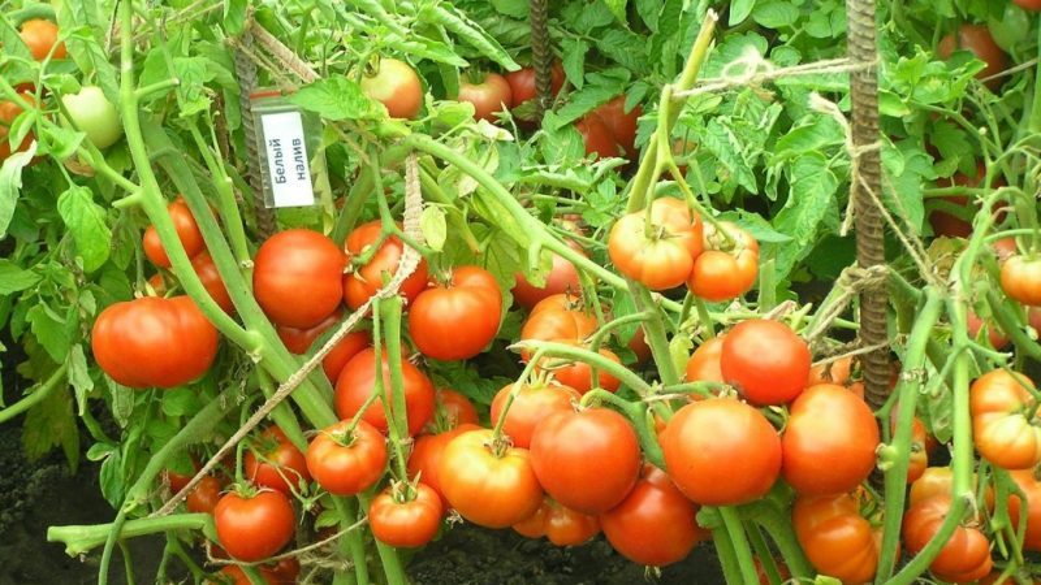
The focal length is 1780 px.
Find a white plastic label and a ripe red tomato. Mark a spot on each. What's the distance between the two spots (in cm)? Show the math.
White plastic label: at (286, 159), depth ≈ 124.3 cm
Ripe red tomato: at (154, 342), depth ≈ 118.7 cm
Difference in the image plane ≈ 15.0 cm
Depth difference = 124.3 - 118.7 = 5.6 cm
Straight-line distance = √(difference in the image plane² + depth difference²) = √(15.0² + 5.6²) = 16.0 cm
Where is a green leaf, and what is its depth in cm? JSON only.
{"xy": [804, 208], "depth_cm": 120.1}
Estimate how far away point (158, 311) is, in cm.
119.4
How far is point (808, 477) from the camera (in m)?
1.052
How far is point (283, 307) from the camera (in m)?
1.216
